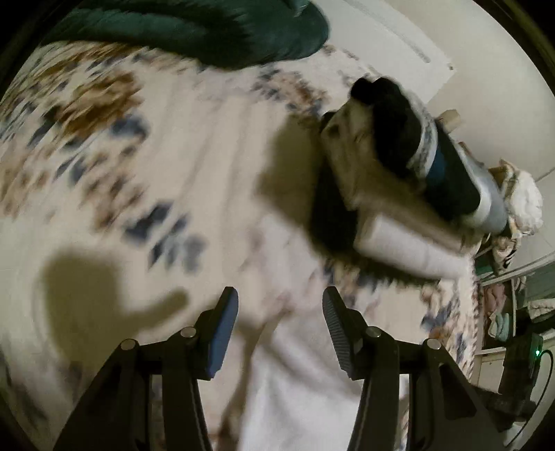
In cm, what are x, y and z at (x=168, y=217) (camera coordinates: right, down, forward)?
(-10.4, -1.8, 18.2)

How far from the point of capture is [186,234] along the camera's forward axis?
0.18m

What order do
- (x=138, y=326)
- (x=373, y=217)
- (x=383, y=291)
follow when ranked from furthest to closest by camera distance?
(x=383, y=291), (x=373, y=217), (x=138, y=326)

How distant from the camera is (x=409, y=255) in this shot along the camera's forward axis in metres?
0.22

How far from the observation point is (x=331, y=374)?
191 mm

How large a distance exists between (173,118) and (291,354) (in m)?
0.30

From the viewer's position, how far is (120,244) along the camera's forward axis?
6.07 inches

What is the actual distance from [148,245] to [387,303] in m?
0.30

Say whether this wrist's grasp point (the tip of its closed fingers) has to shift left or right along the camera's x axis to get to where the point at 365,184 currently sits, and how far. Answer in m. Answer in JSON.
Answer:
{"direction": "right", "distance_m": 0.080}

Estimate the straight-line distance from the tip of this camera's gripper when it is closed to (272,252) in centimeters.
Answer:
9.0

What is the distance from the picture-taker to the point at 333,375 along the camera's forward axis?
0.630ft

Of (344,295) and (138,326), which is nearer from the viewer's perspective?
(138,326)

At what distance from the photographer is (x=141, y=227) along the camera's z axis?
6.62 inches

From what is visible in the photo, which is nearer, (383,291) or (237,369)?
(237,369)

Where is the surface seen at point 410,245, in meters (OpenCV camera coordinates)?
(0.151, 0.011, 0.211)

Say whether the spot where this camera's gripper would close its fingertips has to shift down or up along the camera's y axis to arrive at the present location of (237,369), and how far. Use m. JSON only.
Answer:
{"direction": "down", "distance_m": 0.085}

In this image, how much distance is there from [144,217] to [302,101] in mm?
341

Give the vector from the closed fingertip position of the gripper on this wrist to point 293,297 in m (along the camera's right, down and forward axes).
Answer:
(0.016, 0.028, 0.082)

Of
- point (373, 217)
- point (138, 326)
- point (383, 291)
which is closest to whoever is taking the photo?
point (138, 326)

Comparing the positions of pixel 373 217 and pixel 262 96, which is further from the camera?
pixel 262 96

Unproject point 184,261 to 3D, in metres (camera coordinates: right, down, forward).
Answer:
(-0.084, 0.022, 0.177)

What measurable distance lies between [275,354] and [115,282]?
163mm

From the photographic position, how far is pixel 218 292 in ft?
0.59

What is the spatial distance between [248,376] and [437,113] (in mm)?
1912

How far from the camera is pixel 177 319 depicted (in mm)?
158

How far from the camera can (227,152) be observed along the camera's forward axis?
0.767ft

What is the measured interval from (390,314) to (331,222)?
0.535 ft
